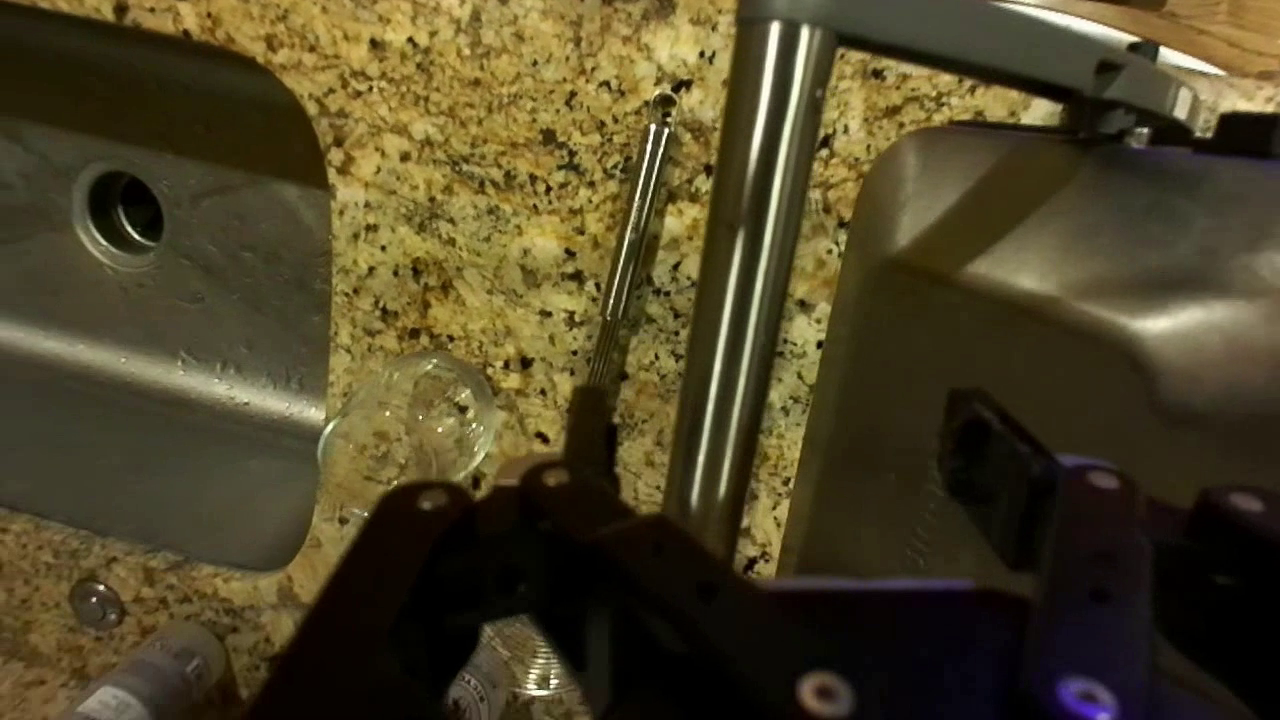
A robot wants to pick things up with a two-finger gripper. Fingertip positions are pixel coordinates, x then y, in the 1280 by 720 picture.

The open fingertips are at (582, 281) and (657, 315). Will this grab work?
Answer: Yes

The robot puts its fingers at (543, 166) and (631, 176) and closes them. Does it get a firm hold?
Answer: No

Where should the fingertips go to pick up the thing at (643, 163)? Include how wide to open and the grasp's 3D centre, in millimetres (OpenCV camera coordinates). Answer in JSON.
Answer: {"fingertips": [[600, 247], [659, 261]], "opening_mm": 38, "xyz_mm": [-9, -66, 454]}

